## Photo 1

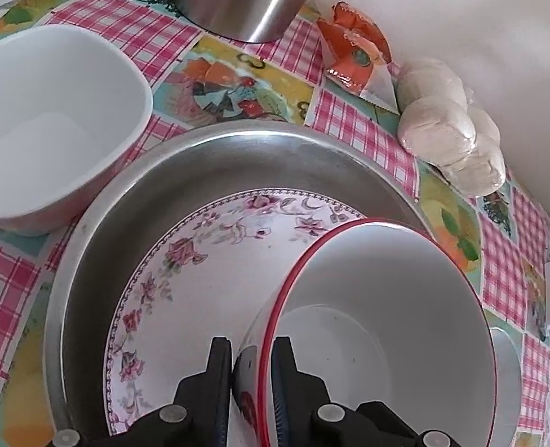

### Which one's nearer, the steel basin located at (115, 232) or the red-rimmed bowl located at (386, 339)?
The steel basin.

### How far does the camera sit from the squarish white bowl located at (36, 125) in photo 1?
17.5 cm.

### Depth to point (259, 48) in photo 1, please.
30.6 cm.

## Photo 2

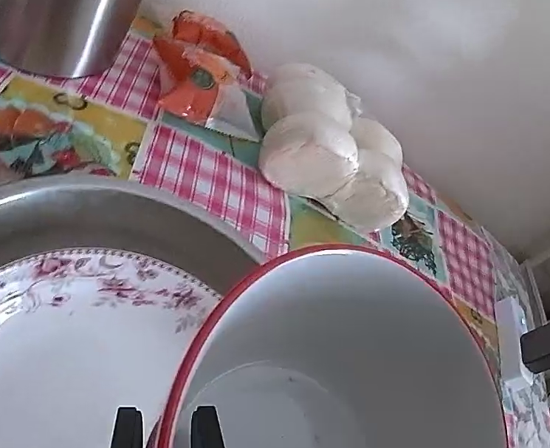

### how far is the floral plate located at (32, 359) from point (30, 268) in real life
4.3 cm.

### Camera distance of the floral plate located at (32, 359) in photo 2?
17.3 cm.

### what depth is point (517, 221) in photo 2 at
72.7 cm.

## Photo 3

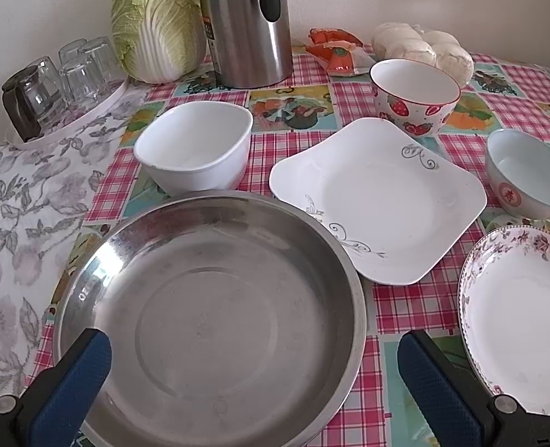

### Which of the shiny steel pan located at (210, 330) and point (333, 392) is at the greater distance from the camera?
The shiny steel pan located at (210, 330).

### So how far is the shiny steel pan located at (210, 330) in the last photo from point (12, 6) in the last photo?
80.6 cm.

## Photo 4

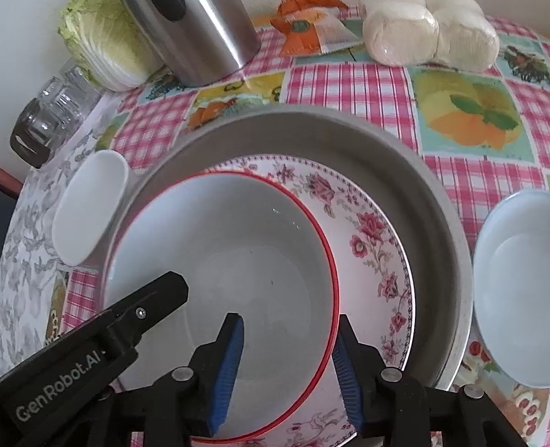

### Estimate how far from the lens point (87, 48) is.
27.2 cm.

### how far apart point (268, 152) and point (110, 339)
15.9 cm.

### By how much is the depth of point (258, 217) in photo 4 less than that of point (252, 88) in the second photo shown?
33.7 cm.

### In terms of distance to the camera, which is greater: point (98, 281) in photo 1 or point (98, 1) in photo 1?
Point (98, 1) in photo 1.

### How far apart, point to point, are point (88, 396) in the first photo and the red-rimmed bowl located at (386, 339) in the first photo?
13.3 cm.

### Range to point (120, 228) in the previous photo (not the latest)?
28.1 cm.

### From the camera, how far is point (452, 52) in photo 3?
40.7 cm.

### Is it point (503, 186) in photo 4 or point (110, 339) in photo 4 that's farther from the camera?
Point (503, 186) in photo 4.

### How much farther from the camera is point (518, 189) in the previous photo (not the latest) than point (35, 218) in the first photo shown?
13.0 cm.

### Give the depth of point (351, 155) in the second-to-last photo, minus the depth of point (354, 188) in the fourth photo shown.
20.5 cm.

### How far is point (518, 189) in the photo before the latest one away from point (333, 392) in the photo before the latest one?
23.4 cm.

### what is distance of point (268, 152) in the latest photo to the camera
19.7 cm.

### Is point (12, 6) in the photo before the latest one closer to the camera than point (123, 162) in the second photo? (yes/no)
No.

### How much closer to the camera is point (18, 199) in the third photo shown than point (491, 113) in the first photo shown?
11.6 cm.

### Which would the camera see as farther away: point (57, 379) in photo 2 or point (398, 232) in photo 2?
Point (398, 232) in photo 2.

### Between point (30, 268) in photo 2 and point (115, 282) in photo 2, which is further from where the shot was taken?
Point (115, 282) in photo 2.

